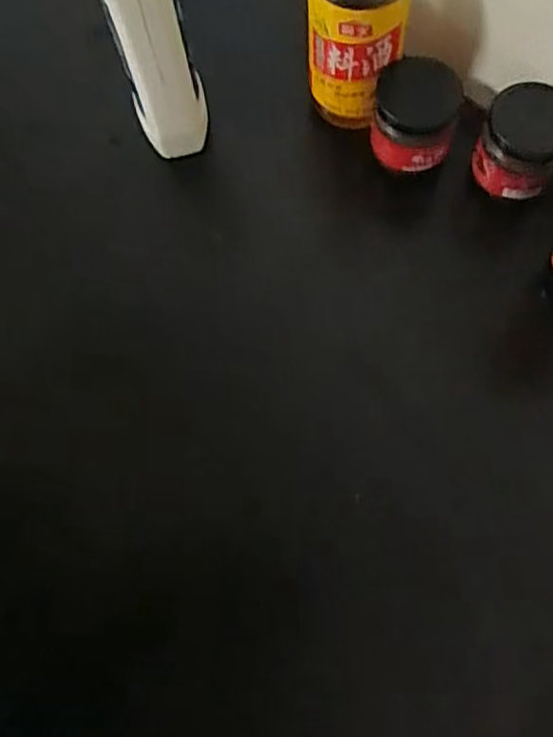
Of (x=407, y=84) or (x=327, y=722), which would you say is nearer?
(x=407, y=84)

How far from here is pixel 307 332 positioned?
56.6cm

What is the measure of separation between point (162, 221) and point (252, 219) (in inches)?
2.86

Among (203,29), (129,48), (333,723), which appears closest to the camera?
(129,48)

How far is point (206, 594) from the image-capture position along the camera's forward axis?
551 millimetres

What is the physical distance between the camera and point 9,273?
57.4 centimetres

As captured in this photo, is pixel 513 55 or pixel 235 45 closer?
pixel 513 55

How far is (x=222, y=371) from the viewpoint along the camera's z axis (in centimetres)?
57.6

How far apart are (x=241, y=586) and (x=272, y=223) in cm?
27.8

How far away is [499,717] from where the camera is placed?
52.2 cm

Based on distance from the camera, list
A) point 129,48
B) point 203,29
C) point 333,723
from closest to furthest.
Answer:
point 129,48 < point 333,723 < point 203,29

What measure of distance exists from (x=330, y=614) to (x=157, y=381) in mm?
222

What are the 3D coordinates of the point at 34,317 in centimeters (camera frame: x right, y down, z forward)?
(-19.4, -4.3, 57.4)

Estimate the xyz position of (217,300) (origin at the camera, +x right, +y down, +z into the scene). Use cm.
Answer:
(-4.8, -5.7, 57.5)

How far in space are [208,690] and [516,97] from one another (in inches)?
18.51

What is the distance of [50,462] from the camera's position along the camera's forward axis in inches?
21.75

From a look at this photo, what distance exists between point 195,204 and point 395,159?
16.3 centimetres

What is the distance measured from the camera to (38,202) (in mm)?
577

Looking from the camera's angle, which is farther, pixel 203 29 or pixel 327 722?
pixel 203 29

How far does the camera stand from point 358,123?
20.97 inches

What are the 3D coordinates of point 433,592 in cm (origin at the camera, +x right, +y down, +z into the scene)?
(11.8, 16.5, 54.8)

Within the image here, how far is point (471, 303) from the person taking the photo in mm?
544

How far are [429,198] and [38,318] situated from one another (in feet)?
1.085
